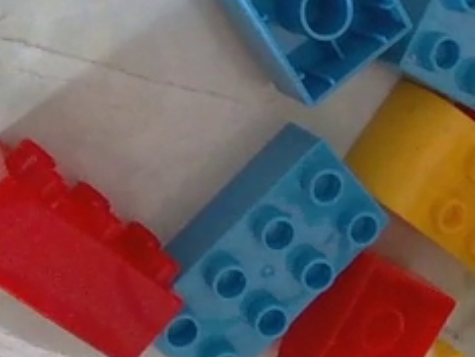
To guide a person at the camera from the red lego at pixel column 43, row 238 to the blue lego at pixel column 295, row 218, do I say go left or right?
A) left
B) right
B)
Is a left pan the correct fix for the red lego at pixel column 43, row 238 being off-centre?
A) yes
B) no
A)
